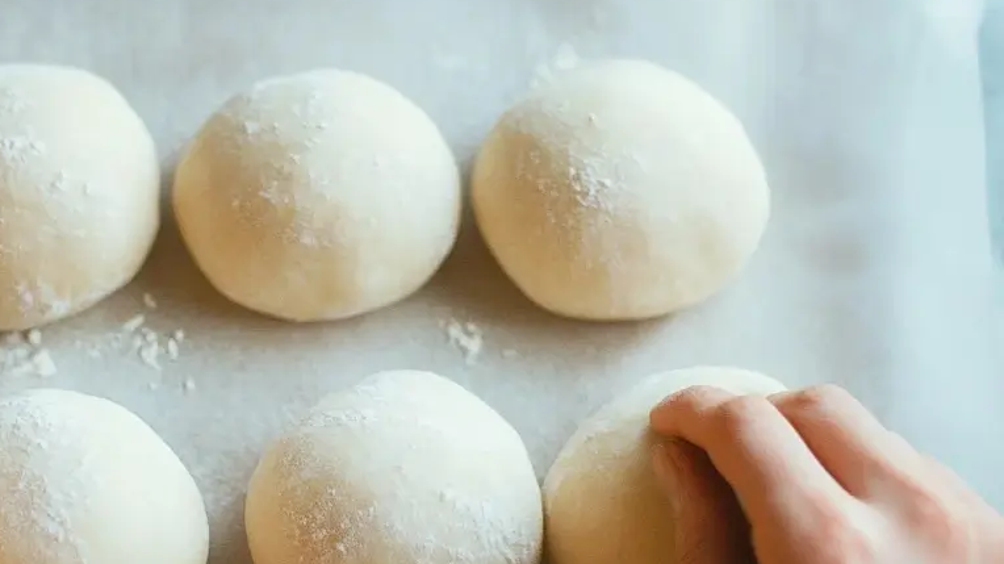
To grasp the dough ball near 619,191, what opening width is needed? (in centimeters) 8.5 centimeters
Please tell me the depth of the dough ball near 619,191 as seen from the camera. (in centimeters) 62.2 centimeters
